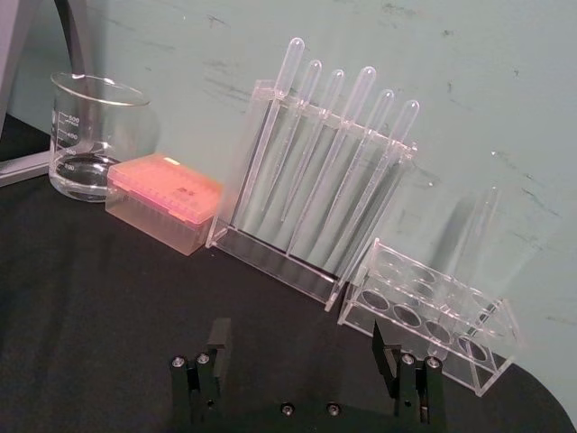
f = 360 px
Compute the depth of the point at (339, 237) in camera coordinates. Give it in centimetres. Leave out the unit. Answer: 41.7
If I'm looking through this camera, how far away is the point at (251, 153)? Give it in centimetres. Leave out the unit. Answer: 40.1
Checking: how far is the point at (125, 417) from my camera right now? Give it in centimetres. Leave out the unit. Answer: 21.8
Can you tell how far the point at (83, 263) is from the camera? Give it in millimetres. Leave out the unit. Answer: 312
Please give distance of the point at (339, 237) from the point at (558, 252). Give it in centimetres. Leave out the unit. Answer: 22.2
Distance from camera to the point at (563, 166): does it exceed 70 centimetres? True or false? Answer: False.
